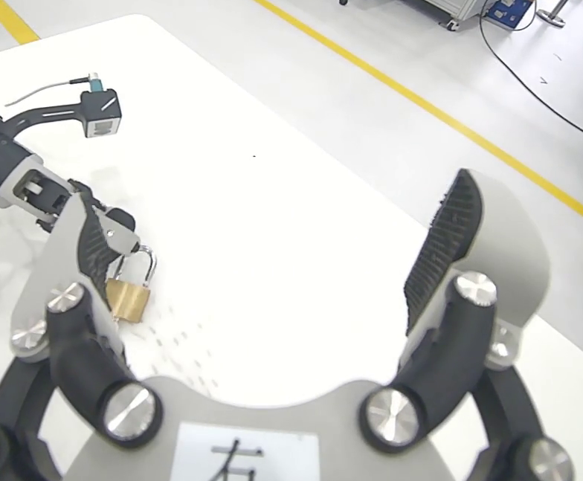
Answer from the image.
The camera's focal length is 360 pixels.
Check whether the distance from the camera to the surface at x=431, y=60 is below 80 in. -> no
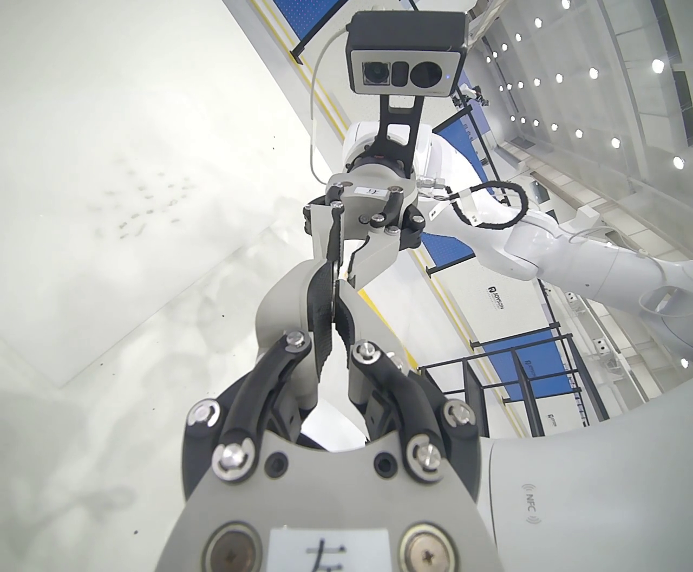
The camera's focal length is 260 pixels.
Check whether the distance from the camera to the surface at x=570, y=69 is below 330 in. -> yes
